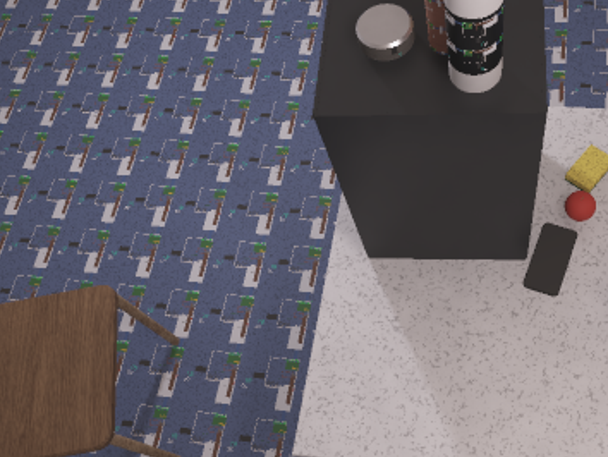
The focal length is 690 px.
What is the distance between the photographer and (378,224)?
4.302 feet

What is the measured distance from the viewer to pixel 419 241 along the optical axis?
1.360 meters

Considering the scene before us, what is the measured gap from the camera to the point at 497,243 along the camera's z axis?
1325mm

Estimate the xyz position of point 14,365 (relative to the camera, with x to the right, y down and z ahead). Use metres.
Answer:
(-0.747, 0.358, 1.925)

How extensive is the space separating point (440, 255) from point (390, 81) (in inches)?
19.97

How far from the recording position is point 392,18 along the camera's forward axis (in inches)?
39.94

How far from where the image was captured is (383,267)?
1.452 meters

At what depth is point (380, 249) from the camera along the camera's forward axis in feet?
4.662

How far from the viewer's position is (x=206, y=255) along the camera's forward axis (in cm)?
247.2

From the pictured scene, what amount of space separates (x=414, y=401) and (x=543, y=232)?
43.8cm

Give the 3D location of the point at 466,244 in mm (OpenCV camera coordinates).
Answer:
(322, 32, 1349)

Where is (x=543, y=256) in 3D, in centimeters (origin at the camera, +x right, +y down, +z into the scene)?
(48.9, 5.8, 136.8)

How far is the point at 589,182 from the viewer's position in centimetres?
139.5

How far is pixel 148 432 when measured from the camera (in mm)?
2243
